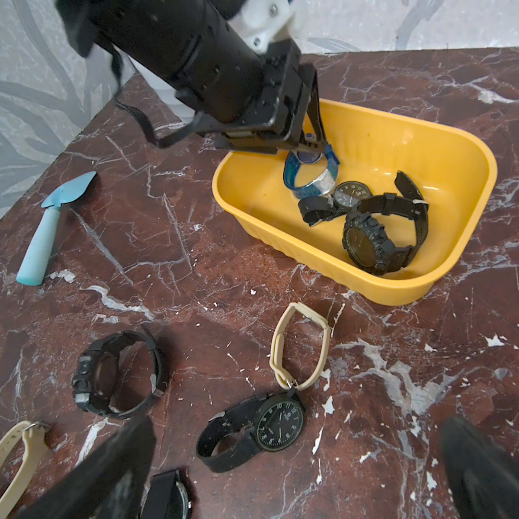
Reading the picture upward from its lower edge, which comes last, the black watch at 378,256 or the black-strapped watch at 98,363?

the black watch

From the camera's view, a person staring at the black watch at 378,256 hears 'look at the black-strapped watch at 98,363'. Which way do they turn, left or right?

left

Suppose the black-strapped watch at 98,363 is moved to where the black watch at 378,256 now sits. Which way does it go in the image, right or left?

right

